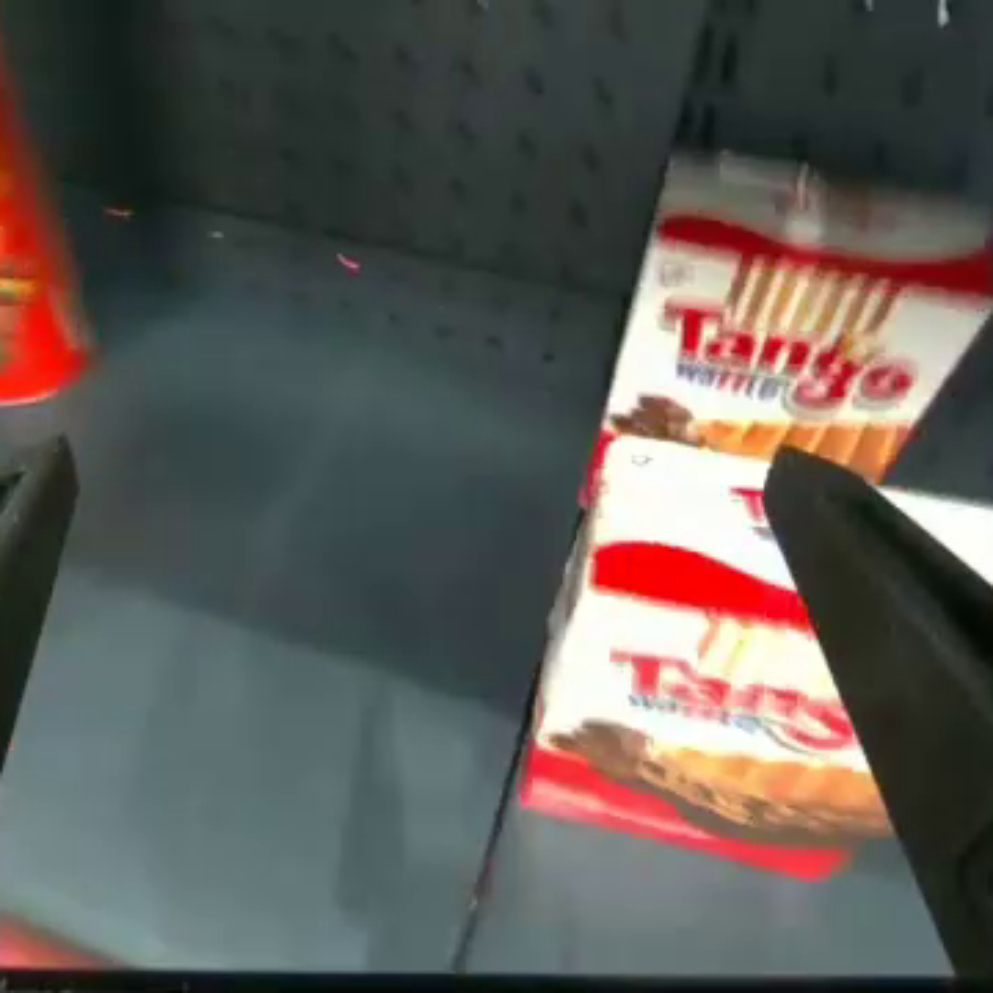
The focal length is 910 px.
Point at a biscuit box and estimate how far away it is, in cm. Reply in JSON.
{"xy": [817, 291], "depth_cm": 25.4}
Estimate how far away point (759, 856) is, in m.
0.285
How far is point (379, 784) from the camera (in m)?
0.309
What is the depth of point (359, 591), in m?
0.359
